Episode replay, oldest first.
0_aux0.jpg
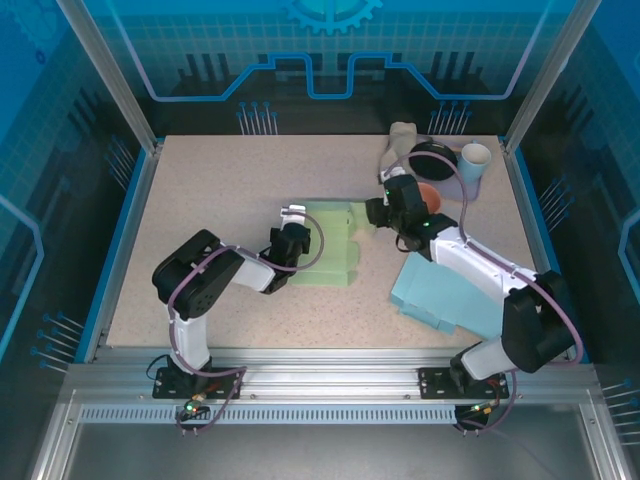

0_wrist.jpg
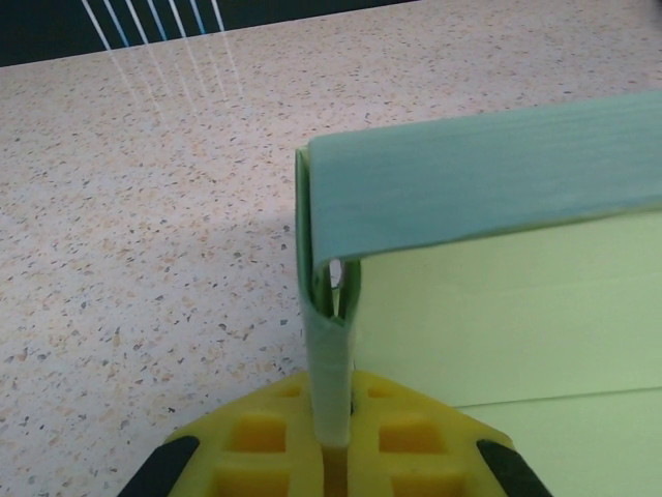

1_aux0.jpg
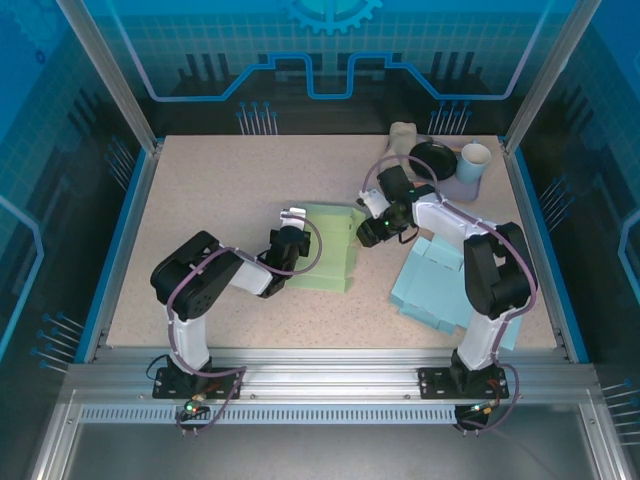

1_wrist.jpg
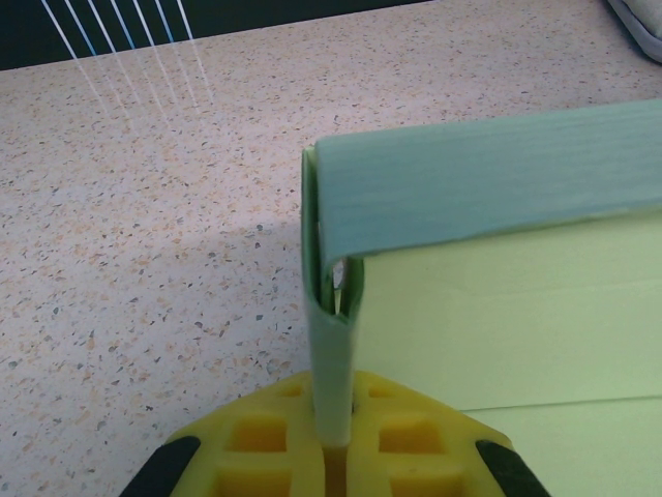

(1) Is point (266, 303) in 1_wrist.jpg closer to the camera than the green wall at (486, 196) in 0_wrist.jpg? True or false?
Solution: false
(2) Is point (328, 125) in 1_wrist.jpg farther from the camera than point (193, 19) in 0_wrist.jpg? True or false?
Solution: false
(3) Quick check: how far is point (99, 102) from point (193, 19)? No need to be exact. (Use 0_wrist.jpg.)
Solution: approximately 5 inches
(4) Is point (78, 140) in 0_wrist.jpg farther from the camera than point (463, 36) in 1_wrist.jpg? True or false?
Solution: false
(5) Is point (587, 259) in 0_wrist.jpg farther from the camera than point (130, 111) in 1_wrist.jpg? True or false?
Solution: false
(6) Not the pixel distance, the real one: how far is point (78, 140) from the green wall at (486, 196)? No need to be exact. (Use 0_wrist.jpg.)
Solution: approximately 12 inches
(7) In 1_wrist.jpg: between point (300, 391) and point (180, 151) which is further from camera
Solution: point (180, 151)
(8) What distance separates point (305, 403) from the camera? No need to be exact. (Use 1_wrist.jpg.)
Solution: approximately 3 inches
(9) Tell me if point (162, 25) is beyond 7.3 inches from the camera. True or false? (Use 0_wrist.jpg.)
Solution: true
